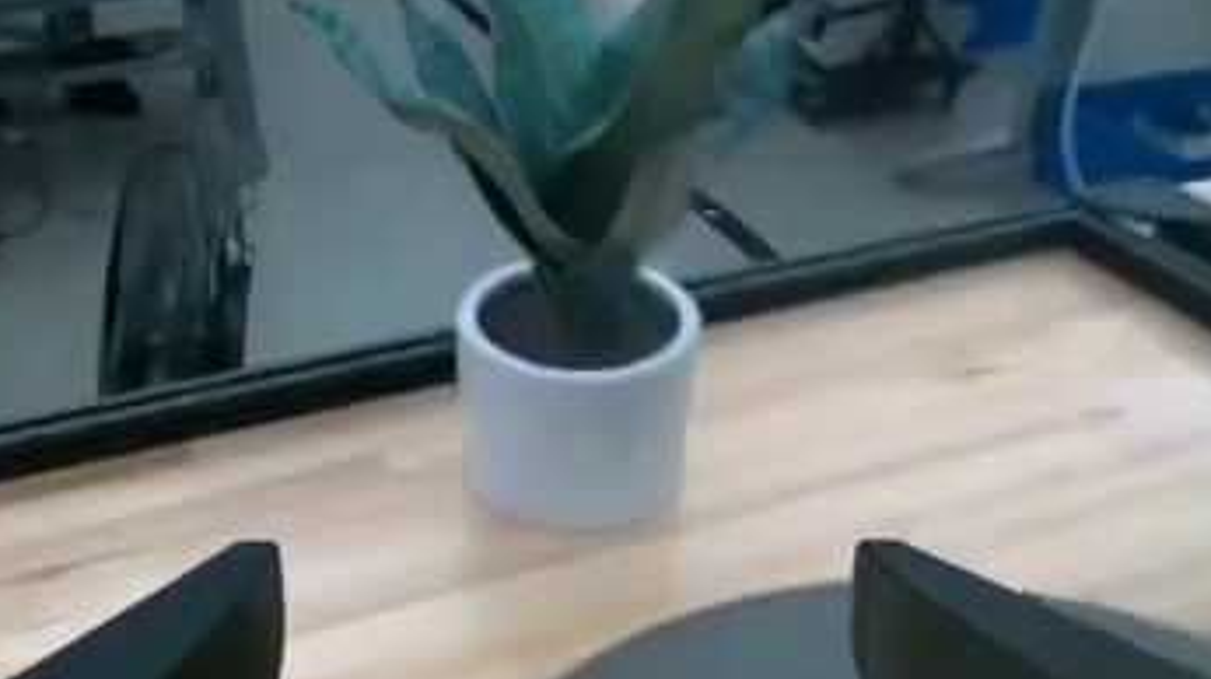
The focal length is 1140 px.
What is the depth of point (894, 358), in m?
0.546
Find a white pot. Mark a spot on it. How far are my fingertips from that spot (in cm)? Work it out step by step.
Where the fingertips would meet: pixel (576, 600), depth ≈ 11.0 cm
White pot: pixel (575, 428), depth ≈ 42.2 cm
Ahead = object depth − fingertip depth = 42.2 − 11.0 = 31.2 cm
Right of the fingertips ≈ 2.9 cm
Down from the fingertips ≈ -0.9 cm
Distance = √(ahead² + right² + down²) = √(31.2² + 2.9² + (-0.9)²) = 31.3 cm
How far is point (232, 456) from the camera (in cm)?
49.6
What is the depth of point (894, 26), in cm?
292.1
